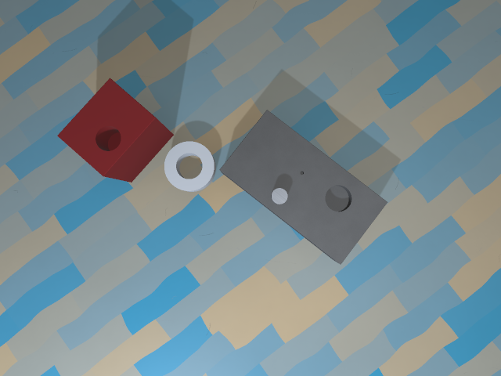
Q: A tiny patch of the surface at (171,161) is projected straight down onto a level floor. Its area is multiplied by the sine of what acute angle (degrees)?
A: 90
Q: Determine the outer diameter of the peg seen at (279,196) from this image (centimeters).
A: 1.8
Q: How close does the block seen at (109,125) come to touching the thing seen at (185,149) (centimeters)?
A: 1.5
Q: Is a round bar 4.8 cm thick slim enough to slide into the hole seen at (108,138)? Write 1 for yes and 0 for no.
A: 0
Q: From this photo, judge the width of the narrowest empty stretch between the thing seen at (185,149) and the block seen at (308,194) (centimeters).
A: 0.9
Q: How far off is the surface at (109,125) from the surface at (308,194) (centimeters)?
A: 22.7
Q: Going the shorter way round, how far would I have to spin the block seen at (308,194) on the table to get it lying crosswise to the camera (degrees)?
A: 38
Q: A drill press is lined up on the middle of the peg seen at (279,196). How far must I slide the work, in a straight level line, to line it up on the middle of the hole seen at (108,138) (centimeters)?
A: 18.8
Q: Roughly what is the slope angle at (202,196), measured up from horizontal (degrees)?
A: 0
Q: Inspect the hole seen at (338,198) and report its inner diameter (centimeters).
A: 3.1
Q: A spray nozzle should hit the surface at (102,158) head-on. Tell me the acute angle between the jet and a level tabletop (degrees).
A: 90
